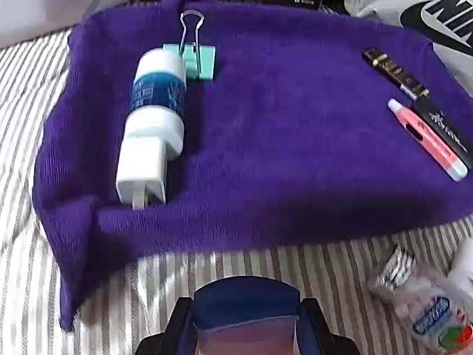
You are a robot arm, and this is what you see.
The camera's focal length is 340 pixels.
Lengthwise, the blue lid comes in at around 4 centimeters.
Comparing the blue lid and the purple towel, the smaller distance from the camera belongs to the blue lid.
